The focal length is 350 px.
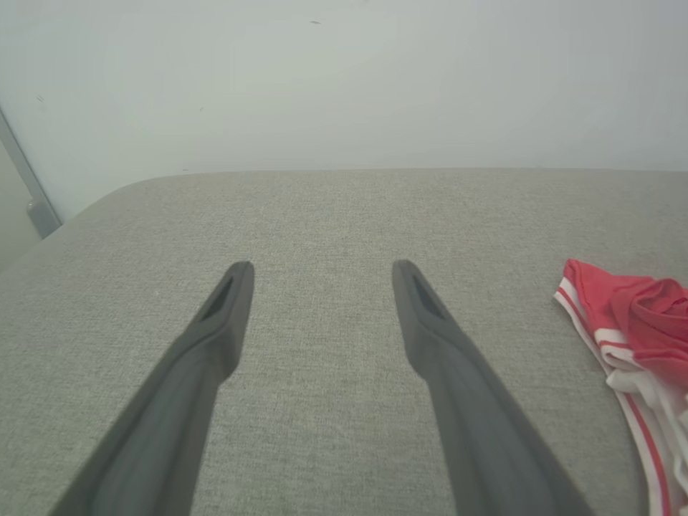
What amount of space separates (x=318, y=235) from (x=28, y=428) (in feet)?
0.77

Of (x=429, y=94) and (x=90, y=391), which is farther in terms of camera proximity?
(x=429, y=94)

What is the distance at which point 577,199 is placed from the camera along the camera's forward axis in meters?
0.35

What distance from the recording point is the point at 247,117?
0.59m

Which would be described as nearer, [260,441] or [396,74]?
[260,441]

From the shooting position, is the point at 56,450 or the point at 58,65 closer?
the point at 56,450

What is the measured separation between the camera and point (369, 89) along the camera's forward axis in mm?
551

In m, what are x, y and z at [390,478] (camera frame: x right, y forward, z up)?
(0.022, 0.167, -0.104)

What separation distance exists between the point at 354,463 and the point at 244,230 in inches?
8.87

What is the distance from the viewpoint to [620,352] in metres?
0.19

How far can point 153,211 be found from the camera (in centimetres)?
38.3

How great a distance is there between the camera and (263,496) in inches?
6.44

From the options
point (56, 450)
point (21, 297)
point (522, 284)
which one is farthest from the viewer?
point (21, 297)

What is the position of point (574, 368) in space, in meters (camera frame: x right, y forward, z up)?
(0.133, 0.202, -0.064)

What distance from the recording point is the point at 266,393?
20.0 centimetres

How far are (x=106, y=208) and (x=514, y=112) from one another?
1.987 feet

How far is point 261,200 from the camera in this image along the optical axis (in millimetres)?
388

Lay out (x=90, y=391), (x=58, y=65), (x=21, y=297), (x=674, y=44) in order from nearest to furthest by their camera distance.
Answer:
(x=90, y=391) → (x=21, y=297) → (x=674, y=44) → (x=58, y=65)

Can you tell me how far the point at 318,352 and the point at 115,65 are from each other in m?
0.63

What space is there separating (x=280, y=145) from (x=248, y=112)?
3.05 inches

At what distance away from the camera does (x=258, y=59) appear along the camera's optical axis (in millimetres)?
538

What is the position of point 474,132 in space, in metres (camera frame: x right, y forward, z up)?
(0.218, 0.577, 0.209)

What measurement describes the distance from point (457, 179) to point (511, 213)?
0.334 ft
